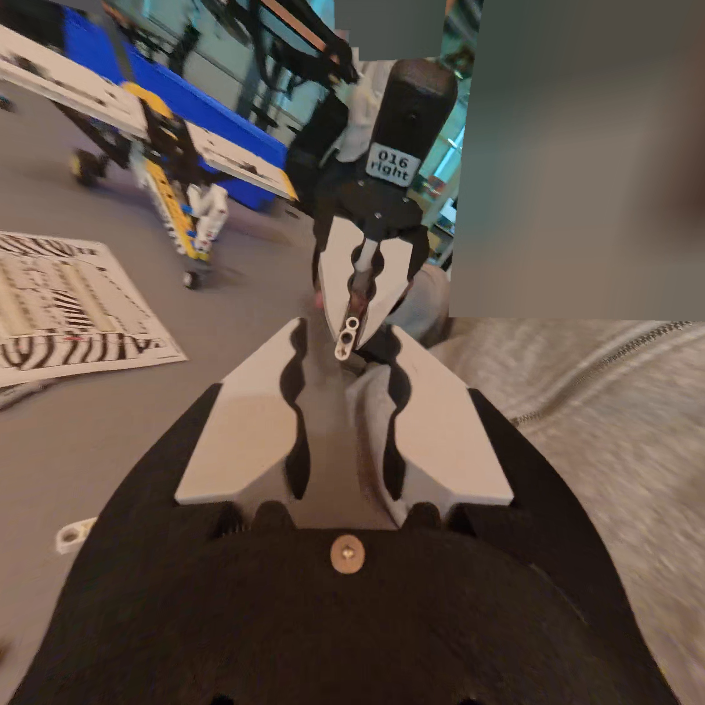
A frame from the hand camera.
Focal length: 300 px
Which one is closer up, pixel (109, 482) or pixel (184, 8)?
Pixel (109, 482)
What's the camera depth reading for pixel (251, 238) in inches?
Approx. 16.6 inches
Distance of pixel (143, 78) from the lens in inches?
Approx. 15.7 inches
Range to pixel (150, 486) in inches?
Approx. 2.5 inches
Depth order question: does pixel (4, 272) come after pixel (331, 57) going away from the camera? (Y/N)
N
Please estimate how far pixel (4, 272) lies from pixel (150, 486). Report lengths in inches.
Approx. 8.4 inches
